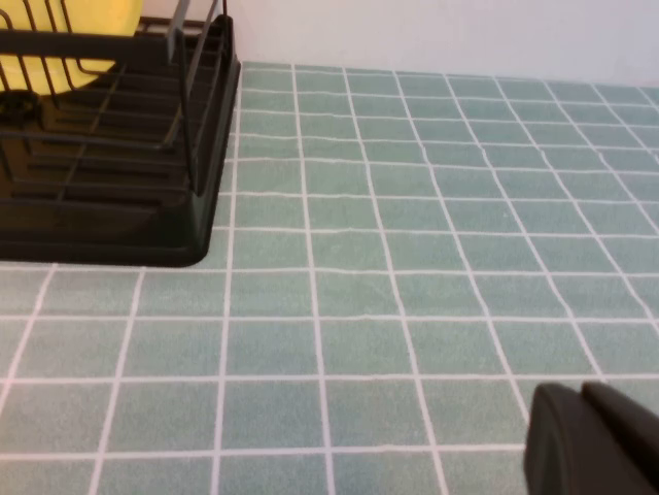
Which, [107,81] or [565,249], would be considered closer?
[565,249]

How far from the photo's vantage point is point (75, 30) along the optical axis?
0.454 metres

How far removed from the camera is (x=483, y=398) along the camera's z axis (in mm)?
291

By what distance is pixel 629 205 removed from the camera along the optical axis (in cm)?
42.1

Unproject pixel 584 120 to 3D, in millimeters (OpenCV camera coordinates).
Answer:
(213, -110, 509)

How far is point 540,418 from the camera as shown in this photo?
4.24 inches

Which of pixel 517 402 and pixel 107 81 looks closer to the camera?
pixel 517 402

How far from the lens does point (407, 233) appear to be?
377mm

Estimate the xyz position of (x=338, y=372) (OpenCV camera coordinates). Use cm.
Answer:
(0.8, 5.6, 29.4)

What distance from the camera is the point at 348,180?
0.415 metres

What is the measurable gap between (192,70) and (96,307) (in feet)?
0.463

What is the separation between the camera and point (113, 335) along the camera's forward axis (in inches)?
11.75

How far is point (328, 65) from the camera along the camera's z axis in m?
0.546

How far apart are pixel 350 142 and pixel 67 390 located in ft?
0.863

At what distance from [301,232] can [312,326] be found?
7.5 cm

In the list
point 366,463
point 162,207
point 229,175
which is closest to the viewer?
point 366,463

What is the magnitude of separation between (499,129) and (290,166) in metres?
0.175

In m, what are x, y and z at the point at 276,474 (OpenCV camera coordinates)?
(-0.018, 0.089, 0.253)

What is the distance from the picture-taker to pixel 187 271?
1.101 ft

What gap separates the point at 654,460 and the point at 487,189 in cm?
35.0

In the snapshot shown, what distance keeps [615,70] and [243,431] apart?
48.1cm

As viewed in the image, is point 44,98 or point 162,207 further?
point 44,98

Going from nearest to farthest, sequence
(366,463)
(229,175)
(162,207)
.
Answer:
1. (366,463)
2. (162,207)
3. (229,175)
